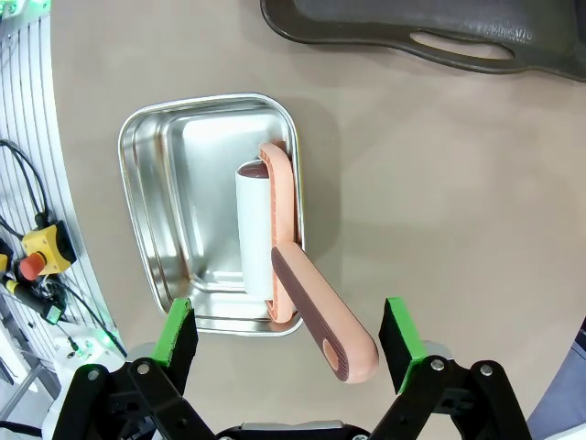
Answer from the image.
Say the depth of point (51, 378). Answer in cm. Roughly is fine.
The camera is separated from point (51, 378) by 71 cm.
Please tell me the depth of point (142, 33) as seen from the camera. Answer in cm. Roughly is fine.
Point (142, 33) sits 22 cm from the camera.
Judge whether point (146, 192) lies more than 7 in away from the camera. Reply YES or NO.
YES
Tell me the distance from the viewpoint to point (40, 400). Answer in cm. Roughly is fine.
From the viewpoint of this photo, point (40, 400) is 72 cm away.
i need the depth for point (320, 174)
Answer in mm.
Measured from the camera, point (320, 174) is 259 mm away.
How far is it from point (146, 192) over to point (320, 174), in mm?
The distance from point (146, 192) to point (320, 174) is 137 mm.
